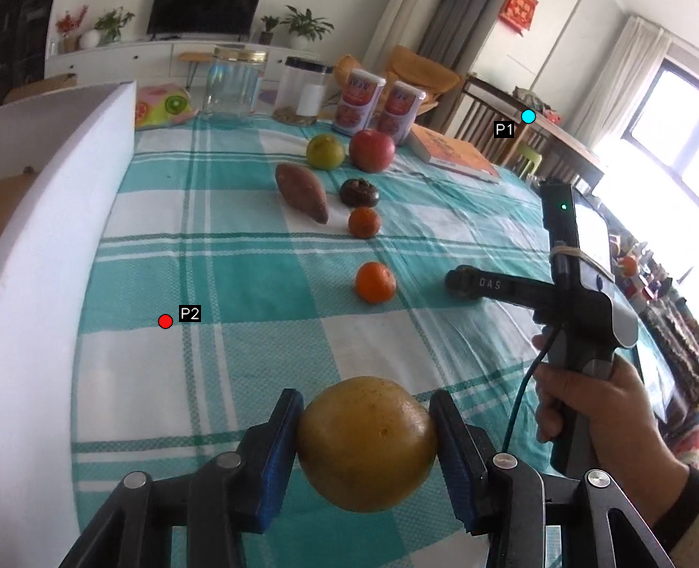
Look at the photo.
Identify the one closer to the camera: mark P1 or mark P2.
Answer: mark P2
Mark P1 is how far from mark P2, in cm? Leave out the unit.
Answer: 217.9
